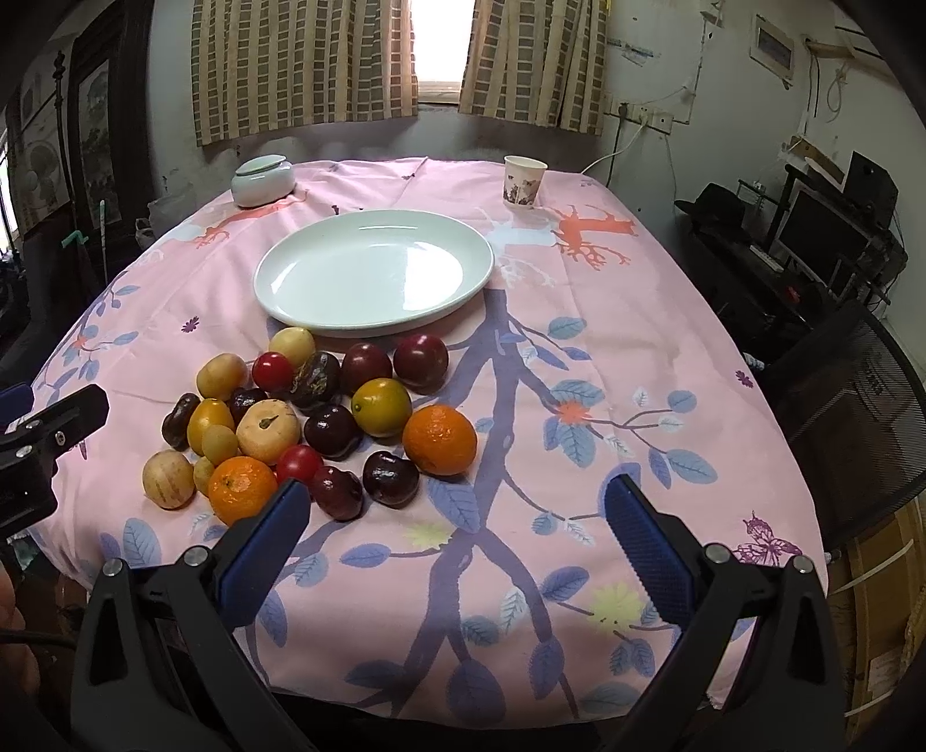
Operator: From this photo, how wide is the orange at column 438, row 439?
1) 1.8 inches
2) 3.6 inches
Robot: 1) 1.8 inches
Operator: Is the dark fruit at column 390, row 479's width under 2.7 inches?
1) No
2) Yes
Robot: 2) Yes
Operator: I need the actual distance from the dark fruit at column 390, row 479 to the white plate at column 384, row 270, not the on-screen one.
1) 19.7 inches
2) 10.3 inches
Robot: 2) 10.3 inches
Operator: Estimate the distance between the camera and the orange at column 438, row 439.
1) 7.9 inches
2) 14.4 inches
Robot: 1) 7.9 inches
Operator: Between the dark fruit at column 390, row 479 and the white plate, which is nearer the lens?
1) the white plate
2) the dark fruit
Robot: 2) the dark fruit
